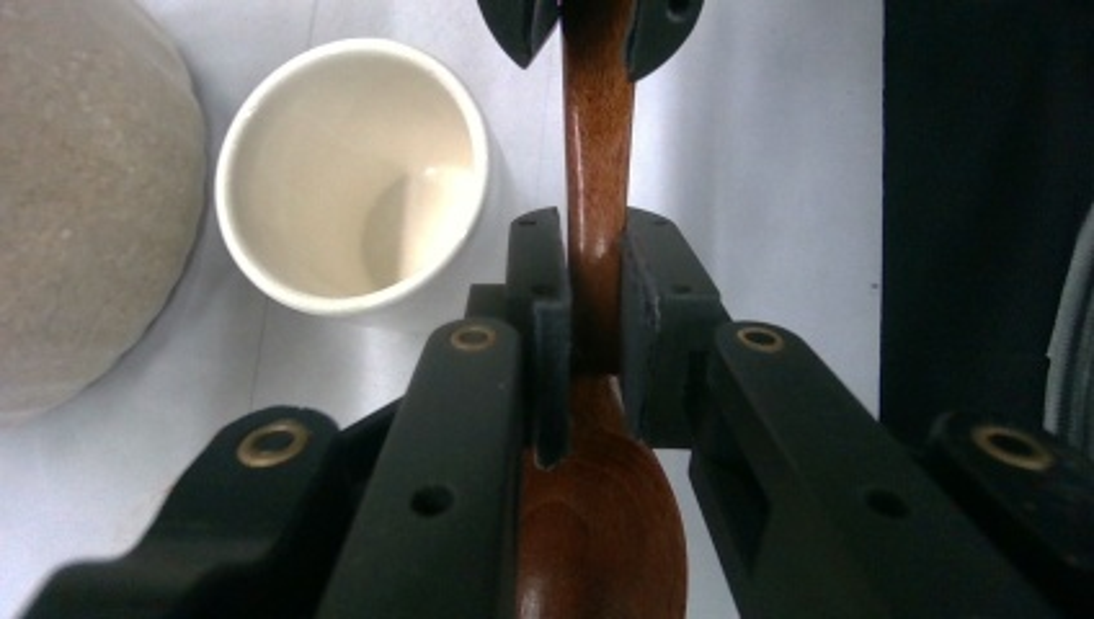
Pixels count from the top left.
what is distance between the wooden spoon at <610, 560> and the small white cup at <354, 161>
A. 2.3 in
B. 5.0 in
B
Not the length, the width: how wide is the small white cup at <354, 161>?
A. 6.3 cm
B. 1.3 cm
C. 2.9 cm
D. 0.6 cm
A
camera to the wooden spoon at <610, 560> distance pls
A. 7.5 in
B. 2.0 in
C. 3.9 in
C
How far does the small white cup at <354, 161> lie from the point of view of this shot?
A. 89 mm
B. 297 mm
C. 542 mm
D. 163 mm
D
